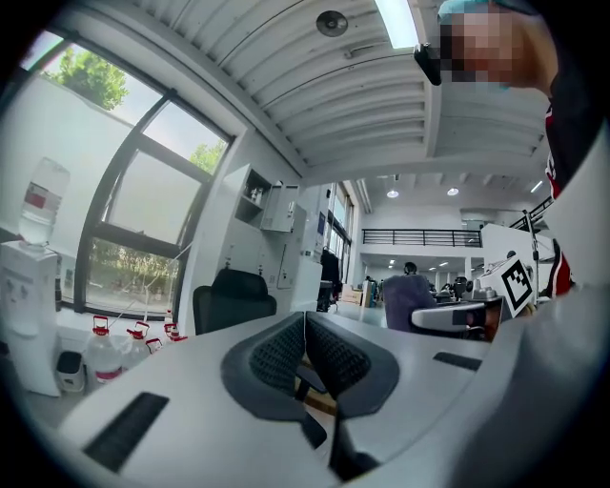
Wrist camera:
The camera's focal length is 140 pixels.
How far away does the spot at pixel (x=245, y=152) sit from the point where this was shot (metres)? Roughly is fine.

Roughly 1.44 metres from the viewpoint.

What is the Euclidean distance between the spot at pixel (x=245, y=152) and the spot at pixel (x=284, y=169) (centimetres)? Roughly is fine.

75 centimetres

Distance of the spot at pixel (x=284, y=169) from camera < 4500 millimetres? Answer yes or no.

yes

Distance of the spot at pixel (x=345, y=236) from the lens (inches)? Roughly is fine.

It's 221 inches away.

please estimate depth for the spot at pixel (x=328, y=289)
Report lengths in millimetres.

Somewhere near 2656 millimetres.

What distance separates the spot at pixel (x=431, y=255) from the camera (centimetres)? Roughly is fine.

Estimated at 504 centimetres.

